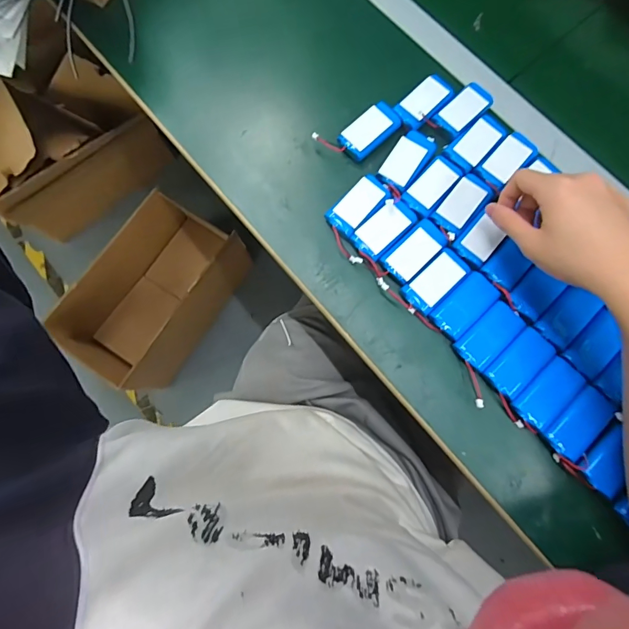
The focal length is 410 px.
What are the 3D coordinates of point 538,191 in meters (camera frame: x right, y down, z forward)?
(0.183, -0.102, 0.317)

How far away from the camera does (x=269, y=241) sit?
436 millimetres

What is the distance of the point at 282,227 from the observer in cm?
43.5

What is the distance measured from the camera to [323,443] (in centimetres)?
47.4

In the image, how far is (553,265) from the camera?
0.318 meters

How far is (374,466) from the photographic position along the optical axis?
0.499 metres

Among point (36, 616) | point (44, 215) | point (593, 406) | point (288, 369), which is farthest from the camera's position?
point (44, 215)

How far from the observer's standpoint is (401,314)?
0.420 meters

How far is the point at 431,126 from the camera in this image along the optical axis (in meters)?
0.426

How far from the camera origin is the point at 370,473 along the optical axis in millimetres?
487

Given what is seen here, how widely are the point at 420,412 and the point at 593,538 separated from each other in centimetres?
18.0

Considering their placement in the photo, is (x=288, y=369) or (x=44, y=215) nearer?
(x=288, y=369)

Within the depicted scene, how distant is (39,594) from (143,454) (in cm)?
10.9

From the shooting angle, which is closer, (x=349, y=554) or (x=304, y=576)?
(x=304, y=576)

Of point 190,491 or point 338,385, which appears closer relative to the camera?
point 190,491

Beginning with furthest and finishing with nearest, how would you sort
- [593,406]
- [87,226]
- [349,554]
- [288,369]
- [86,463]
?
[87,226] → [288,369] → [593,406] → [349,554] → [86,463]

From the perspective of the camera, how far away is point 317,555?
28.3cm

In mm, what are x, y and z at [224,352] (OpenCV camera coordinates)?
(-251, 97, 1200)

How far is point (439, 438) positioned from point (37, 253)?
122.3cm

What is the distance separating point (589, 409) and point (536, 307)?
10.1cm

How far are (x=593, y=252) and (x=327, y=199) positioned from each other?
25.2cm

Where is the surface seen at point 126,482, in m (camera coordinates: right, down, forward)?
(-0.115, 0.100, 0.274)

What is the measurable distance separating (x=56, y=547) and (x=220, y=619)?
7.9cm
